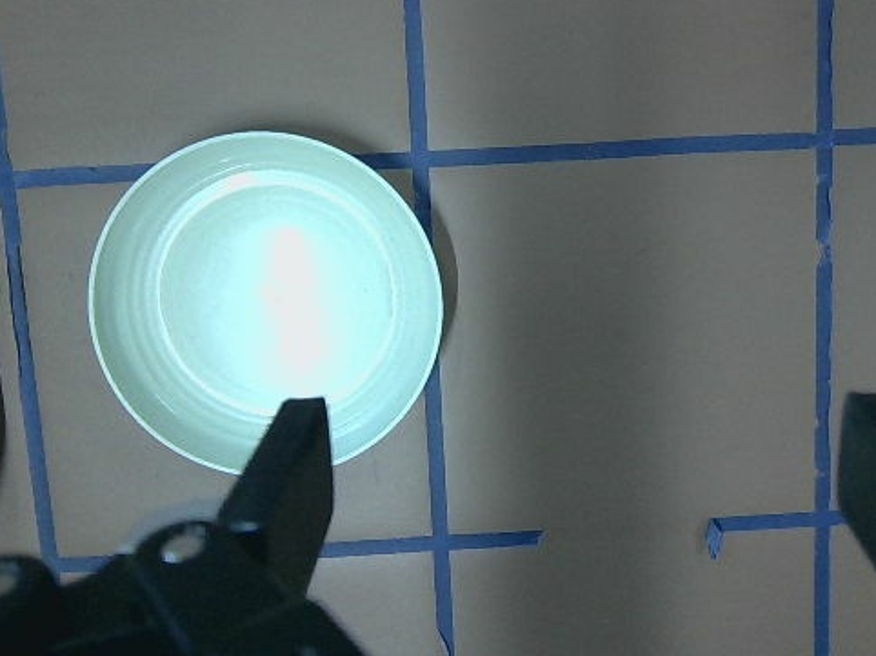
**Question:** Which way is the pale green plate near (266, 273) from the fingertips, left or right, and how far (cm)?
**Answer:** 17 cm left.

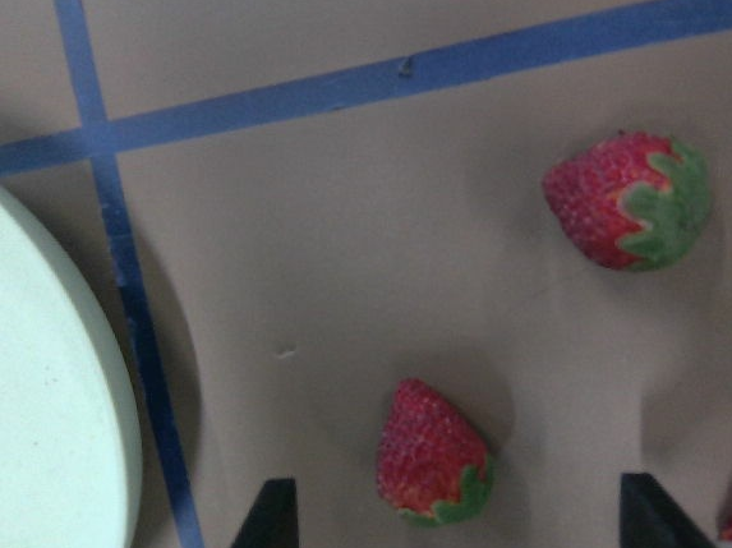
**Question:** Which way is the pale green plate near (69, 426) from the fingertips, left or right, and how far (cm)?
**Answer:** 13 cm left.

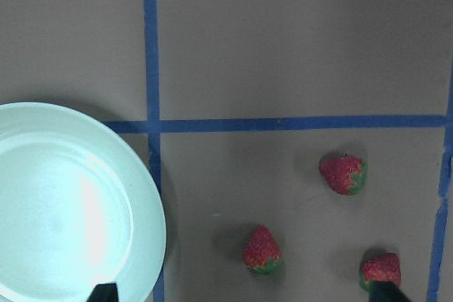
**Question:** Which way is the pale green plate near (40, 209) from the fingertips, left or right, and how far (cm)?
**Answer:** 15 cm left.

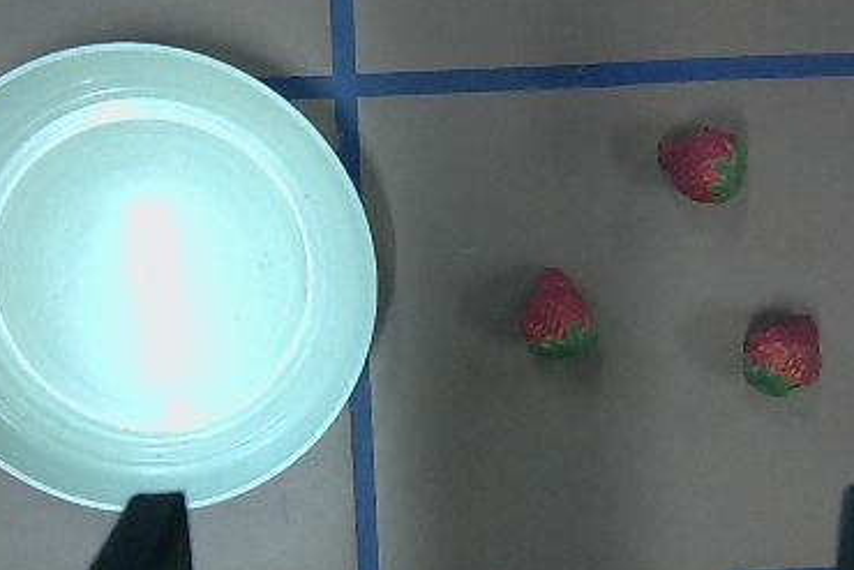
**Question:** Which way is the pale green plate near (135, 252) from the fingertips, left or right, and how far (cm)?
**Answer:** 15 cm left.

